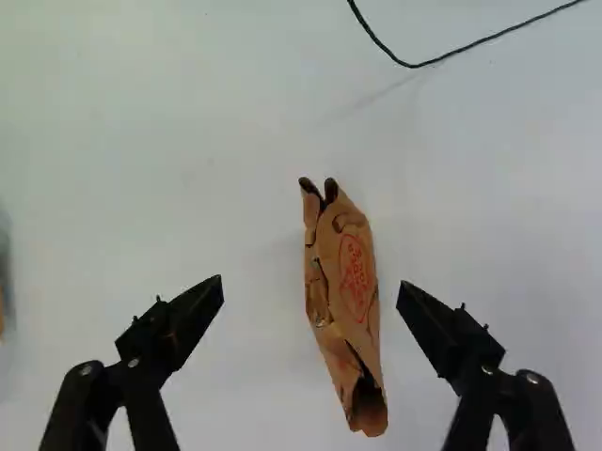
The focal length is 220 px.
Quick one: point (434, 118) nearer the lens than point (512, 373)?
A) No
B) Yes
A
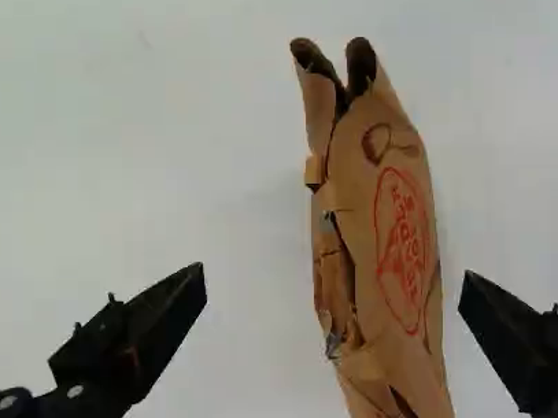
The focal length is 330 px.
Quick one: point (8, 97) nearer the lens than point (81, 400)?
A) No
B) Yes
A
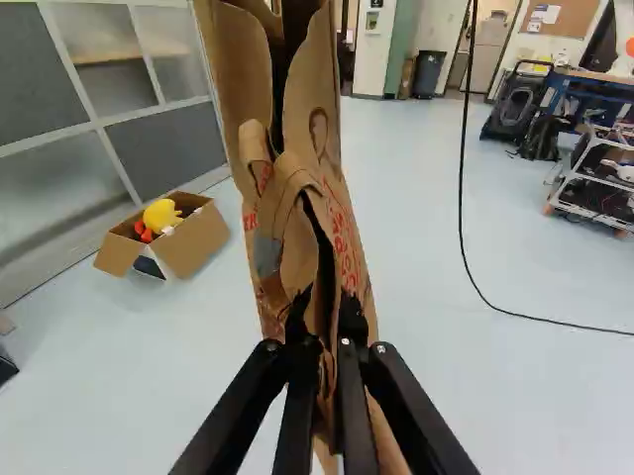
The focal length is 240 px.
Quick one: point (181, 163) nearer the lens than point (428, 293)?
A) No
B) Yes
A
